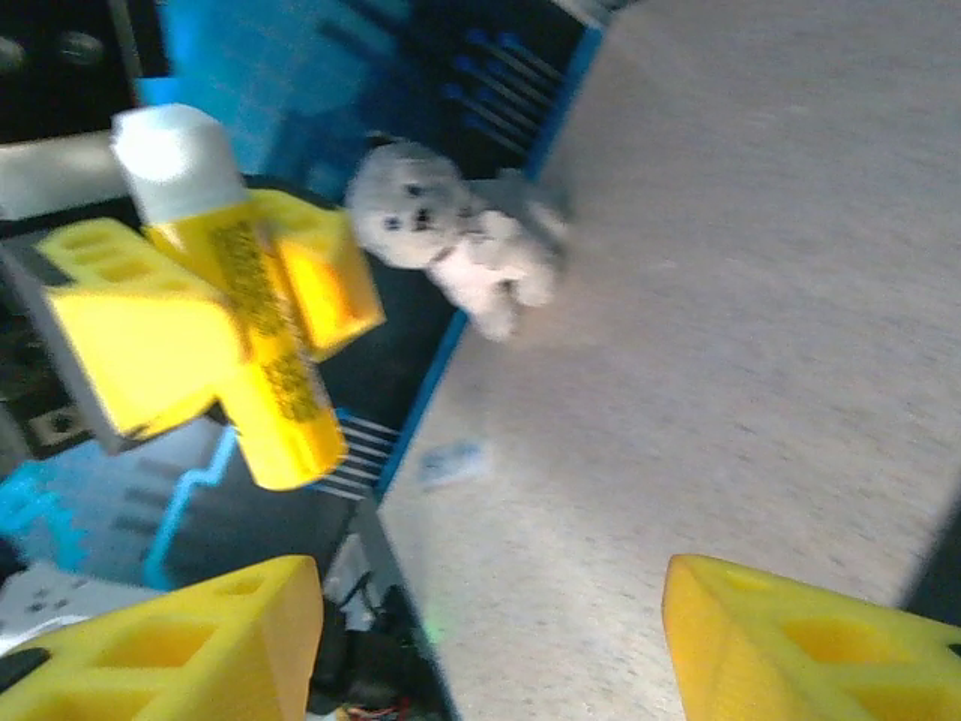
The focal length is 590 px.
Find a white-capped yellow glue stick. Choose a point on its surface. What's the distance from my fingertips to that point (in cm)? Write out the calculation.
Where the fingertips would meet: at (491, 585), depth ≈ 9.3 cm
White-capped yellow glue stick: at (171, 149), depth ≈ 12.4 cm
Forward = object depth - fingertip depth = 12.4 - 9.3 = 3.1 cm
Right of the fingertips ≈ -6.7 cm
Down from the fingertips ≈ -8.1 cm
Distance = sqrt(forward^2 + right^2 + down^2) = sqrt(3.1^2 + (-6.7)^2 + (-8.1)^2) = 11.0 cm
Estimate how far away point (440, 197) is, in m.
0.53
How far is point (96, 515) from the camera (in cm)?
72.3
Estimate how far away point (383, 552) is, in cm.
72.2
